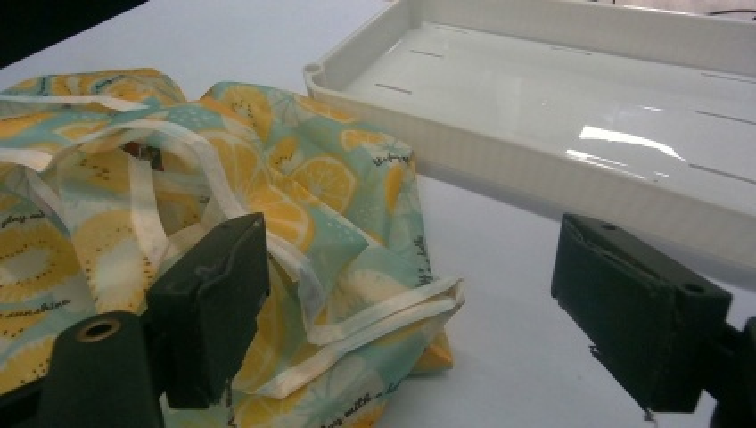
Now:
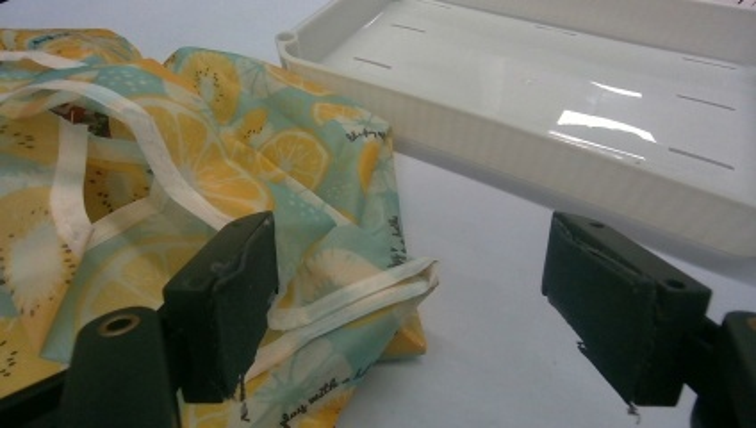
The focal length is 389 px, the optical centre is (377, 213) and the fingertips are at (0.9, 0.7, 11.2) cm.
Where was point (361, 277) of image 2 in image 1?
[390, 295]
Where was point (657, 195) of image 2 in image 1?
[677, 211]
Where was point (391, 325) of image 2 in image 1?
[420, 342]
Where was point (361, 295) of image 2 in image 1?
[391, 311]
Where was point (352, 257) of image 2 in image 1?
[382, 277]
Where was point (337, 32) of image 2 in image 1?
[360, 61]
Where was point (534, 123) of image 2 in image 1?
[551, 143]
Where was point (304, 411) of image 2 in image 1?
[340, 423]
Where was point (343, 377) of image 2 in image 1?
[376, 391]
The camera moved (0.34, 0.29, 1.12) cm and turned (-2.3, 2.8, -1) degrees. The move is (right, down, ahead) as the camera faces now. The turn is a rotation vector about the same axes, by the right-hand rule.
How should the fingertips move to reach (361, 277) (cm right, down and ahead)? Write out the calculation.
Match in image 1: (390, 295)
Lens distortion: small
Corrected for the turn = (390, 295) rotated by (2.3, -2.8, 1) degrees = (370, 279)
Disparity in x = 370 − 361 = 9 px, too small to triangulate
Depth ≈ 15.2 cm
Right of the camera = (x − centre x) × depth ÷ focal length = (361 − 377) × 15.2 ÷ 389 = -0.6 cm
Down from the camera = (y − centre y) × depth ÷ focal length = (277 − 213) × 15.2 ÷ 389 = 2.5 cm
Offset = (right, down, depth) − fingertips = (-0.6, 2.5, 15.2) − (0.9, 0.7, 11.2) = (-1.5, 1.8, 4.0) cm
Would the fingertips close on that exact spot? no
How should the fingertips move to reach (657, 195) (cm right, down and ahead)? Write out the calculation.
Match in image 1: (677, 211)
Lens distortion: small
Corrected for the turn = (677, 211) rotated by (2.3, -2.8, 1) degrees = (648, 201)
Disparity in x = 648 − 657 = -9 px, too small to triangulate
Depth ≈ 19.4 cm
Right of the camera = (x − centre x) × depth ÷ focal length = (657 − 377) × 19.4 ÷ 389 = 14.0 cm
Down from the camera = (y − centre y) × depth ÷ focal length = (195 − 213) × 19.4 ÷ 389 = -0.9 cm
Offset = (right, down, depth) − fingertips = (14.0, -0.9, 19.4) − (0.9, 0.7, 11.2) = (13.1, -1.6, 8.2) cm
Would the fingertips close on that exact spot? no
